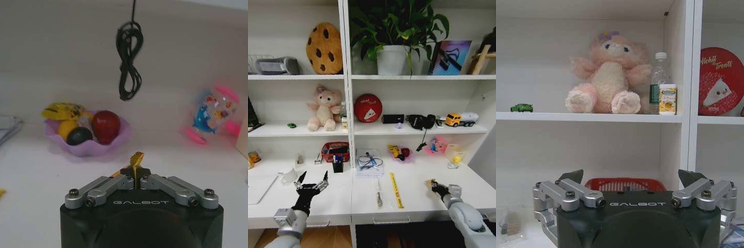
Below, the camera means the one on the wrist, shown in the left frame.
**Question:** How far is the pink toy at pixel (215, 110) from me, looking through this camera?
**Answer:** I'd say 21.7 inches.

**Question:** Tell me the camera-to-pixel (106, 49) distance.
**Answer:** 21.8 inches or so.

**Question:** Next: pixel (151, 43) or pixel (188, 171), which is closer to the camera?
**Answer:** Pixel (188, 171), I think.

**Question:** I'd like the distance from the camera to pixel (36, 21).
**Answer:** Depth: 20.2 inches.

